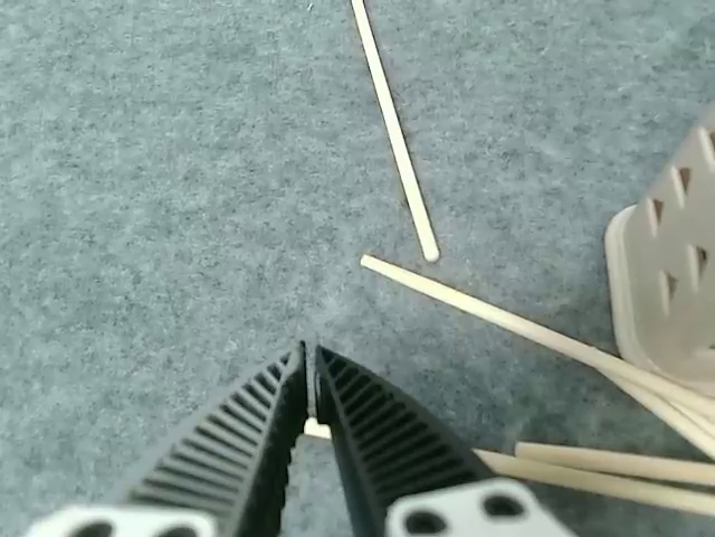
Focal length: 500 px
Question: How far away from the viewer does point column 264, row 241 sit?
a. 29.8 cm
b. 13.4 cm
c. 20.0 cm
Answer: c

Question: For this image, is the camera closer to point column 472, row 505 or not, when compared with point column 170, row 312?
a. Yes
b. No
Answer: a

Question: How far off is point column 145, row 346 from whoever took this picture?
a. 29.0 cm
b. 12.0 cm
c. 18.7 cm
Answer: c

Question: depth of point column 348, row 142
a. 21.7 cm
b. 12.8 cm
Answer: a

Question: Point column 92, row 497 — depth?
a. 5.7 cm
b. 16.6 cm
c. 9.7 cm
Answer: b

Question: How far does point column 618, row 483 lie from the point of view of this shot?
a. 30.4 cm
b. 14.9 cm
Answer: b

